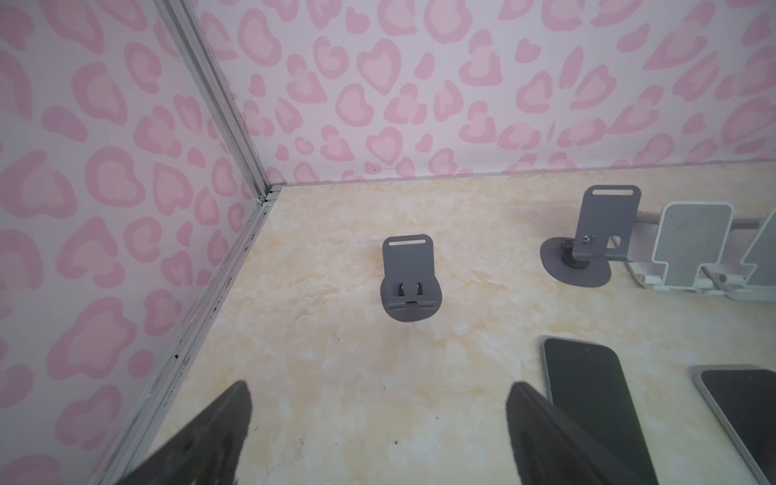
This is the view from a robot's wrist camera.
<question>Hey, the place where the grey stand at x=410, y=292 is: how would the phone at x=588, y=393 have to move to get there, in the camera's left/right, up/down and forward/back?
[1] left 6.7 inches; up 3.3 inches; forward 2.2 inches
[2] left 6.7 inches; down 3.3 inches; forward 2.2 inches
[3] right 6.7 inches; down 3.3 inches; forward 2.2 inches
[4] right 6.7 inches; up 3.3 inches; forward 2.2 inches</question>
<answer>[1]</answer>
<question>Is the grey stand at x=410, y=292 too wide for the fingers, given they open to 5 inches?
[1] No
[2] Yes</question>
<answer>[1]</answer>
